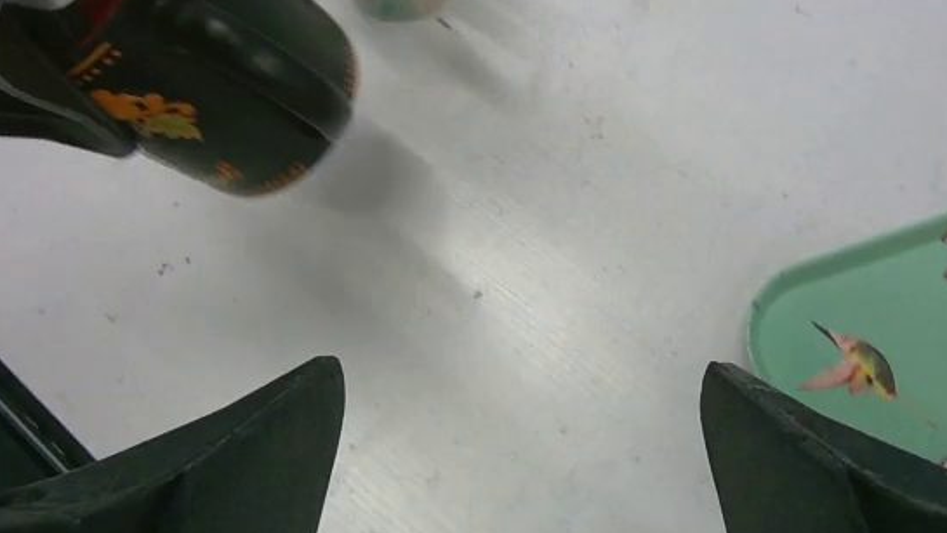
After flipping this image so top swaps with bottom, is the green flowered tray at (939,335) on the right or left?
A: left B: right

B

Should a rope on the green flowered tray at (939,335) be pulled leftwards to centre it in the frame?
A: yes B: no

A

